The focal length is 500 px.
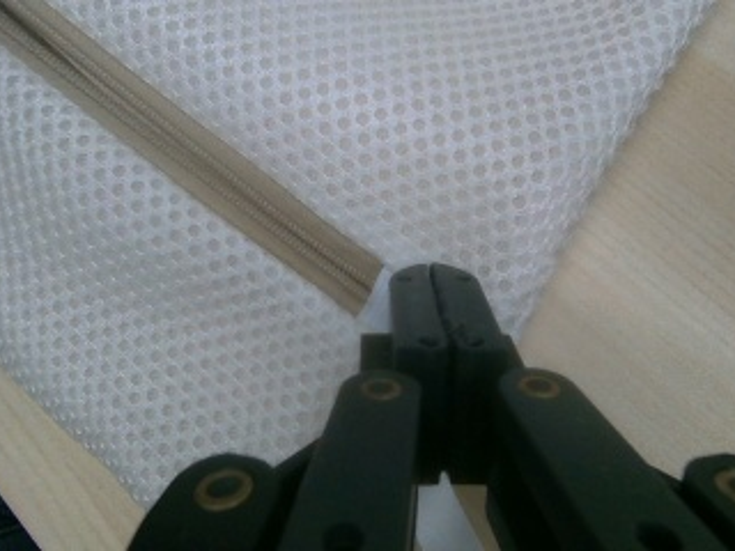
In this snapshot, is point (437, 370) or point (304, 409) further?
point (304, 409)

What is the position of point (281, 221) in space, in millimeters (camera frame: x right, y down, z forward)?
(-17, -11, 101)

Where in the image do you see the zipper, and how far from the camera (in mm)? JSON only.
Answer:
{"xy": [173, 148], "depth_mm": 107}

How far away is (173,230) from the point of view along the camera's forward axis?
10.1 centimetres

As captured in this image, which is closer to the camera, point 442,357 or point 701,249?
point 442,357

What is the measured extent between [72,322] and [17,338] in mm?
30

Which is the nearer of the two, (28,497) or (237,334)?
(237,334)

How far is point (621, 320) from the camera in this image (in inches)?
4.24

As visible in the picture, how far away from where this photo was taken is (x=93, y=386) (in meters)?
0.107

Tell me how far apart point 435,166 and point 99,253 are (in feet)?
0.235

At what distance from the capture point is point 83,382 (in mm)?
113

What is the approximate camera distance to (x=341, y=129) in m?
0.101

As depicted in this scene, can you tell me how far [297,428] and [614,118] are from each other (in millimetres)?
92

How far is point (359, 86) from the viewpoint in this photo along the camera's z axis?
4.40 inches

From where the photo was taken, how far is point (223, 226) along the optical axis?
0.101 m

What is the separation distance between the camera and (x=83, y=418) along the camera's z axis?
0.120 m

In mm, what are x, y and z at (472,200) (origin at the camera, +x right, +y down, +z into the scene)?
(20, -14, 95)

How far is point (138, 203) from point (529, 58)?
9.1 centimetres
